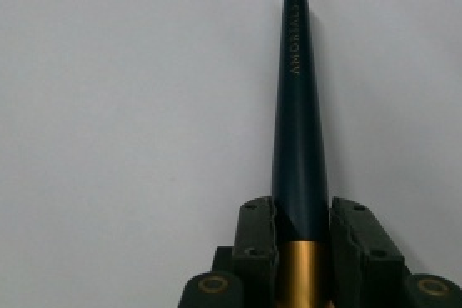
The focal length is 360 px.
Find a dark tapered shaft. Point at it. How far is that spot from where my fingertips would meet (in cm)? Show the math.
Where the fingertips would meet: pixel (293, 220), depth ≈ 11.2 cm
Dark tapered shaft: pixel (297, 158), depth ≈ 9.4 cm
Forward = object depth − fingertip depth = 9.4 − 11.2 = -1.8 cm
Right of the fingertips ≈ 0.0 cm
Down from the fingertips ≈ -1.7 cm
Straight-line distance = √(forward² + right² + down²) = √((-1.8)² + 0.0² + (-1.7)²) = 2.5 cm
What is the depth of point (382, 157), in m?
0.129
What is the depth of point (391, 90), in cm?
13.5
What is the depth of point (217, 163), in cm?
13.3
